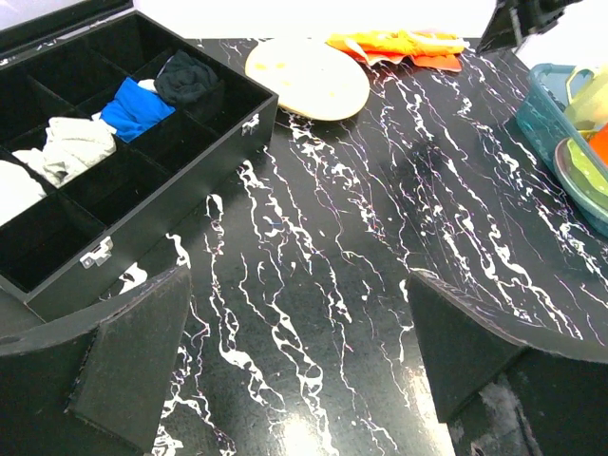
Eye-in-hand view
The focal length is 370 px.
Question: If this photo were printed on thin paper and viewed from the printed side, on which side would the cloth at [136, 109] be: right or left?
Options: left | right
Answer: left

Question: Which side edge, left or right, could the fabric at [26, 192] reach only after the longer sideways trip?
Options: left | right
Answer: right

